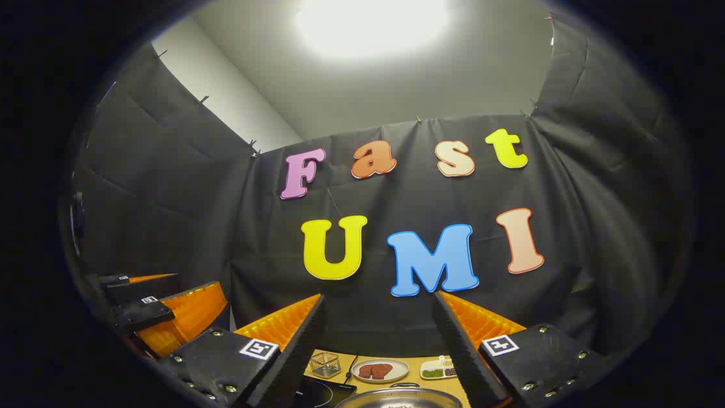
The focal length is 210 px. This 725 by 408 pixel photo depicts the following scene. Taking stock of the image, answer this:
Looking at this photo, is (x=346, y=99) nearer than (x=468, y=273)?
No

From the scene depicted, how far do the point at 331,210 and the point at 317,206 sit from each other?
0.09m

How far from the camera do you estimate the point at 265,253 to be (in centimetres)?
94.6

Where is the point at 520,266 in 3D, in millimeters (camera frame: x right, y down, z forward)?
(630, 280, 614)

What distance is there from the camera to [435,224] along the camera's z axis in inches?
32.75

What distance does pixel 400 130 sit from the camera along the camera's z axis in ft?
3.82

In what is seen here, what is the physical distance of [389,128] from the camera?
47.19 inches

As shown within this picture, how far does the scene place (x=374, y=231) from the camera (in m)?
0.90

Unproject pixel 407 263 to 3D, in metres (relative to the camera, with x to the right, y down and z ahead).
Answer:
(0.180, 0.272, 0.794)

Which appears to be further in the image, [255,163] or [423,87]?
[423,87]

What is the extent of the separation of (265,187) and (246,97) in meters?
1.91

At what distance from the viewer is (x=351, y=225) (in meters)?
0.93

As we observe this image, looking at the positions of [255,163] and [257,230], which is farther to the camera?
[255,163]

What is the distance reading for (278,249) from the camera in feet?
3.10

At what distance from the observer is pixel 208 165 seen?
1015 mm

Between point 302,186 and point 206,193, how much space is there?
0.60 meters

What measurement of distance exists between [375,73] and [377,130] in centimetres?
150.5
